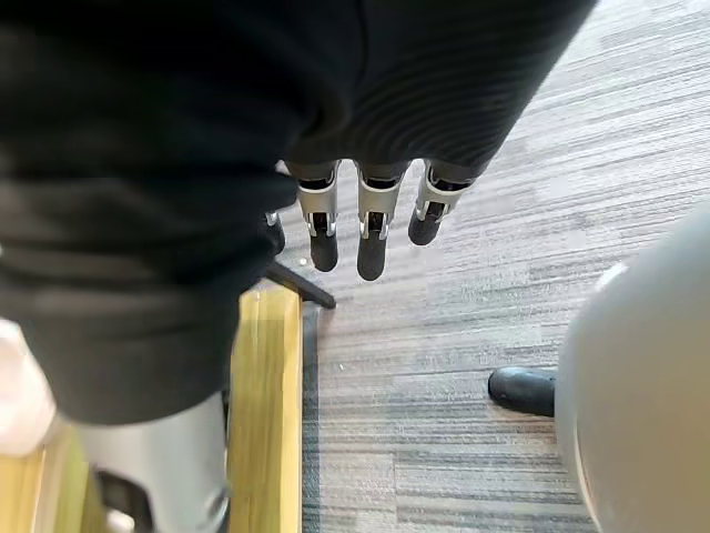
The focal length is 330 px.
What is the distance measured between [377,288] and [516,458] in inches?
13.58

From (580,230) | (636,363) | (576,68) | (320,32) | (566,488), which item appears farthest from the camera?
(576,68)

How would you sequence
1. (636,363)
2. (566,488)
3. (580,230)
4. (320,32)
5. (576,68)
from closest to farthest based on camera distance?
1. (320,32)
2. (636,363)
3. (566,488)
4. (580,230)
5. (576,68)

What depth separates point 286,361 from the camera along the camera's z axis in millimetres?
554

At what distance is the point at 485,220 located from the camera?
1.955 feet

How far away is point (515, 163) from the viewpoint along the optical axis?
602 millimetres

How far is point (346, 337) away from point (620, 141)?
57.0 centimetres

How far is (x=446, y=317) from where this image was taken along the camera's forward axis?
57.8 centimetres

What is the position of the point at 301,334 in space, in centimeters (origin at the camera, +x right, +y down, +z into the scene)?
(-7.8, 9.7, 58.3)

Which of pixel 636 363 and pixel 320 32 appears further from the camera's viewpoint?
pixel 636 363

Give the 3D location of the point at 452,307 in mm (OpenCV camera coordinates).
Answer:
(184, 48, 578)

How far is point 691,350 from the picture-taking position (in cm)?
11.6

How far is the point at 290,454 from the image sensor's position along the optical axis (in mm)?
516

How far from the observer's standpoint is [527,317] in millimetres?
530

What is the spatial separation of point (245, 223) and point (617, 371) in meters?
0.160

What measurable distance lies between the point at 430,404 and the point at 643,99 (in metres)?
0.620

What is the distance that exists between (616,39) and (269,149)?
0.848m

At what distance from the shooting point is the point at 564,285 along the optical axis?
1.711 feet

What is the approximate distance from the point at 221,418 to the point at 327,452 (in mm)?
603

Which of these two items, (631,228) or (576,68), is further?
(576,68)

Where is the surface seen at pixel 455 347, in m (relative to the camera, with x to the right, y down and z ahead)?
(0.184, 0.114, 0.560)

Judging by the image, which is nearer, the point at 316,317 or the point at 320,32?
the point at 320,32

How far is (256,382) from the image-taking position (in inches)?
21.82
